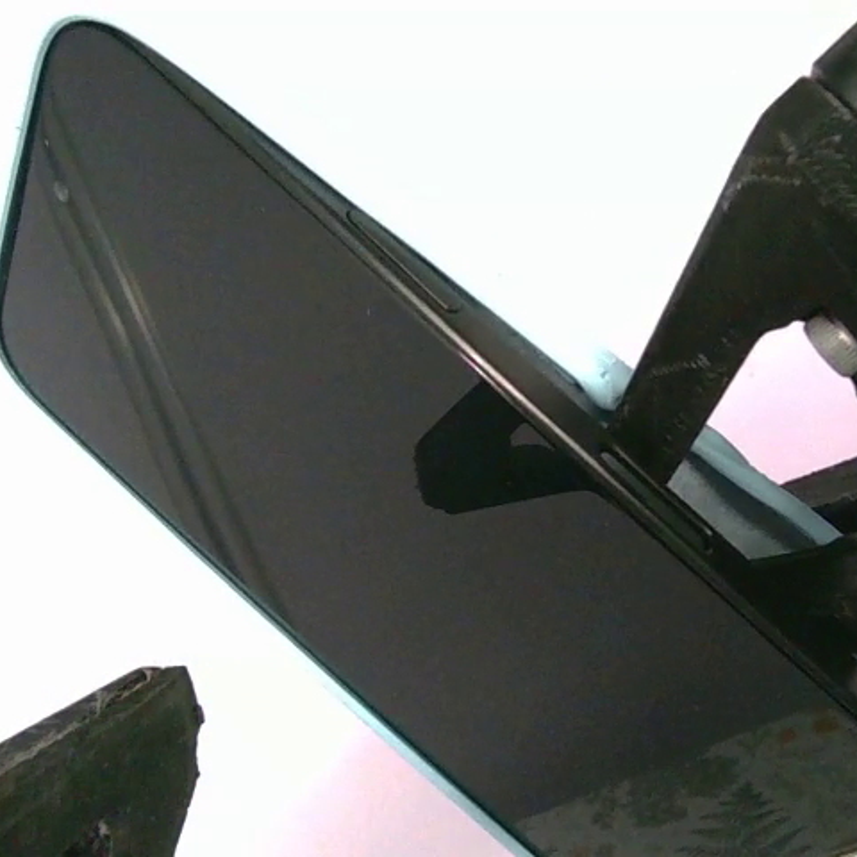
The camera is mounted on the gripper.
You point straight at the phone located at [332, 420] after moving 3 centimeters left and 3 centimeters up.
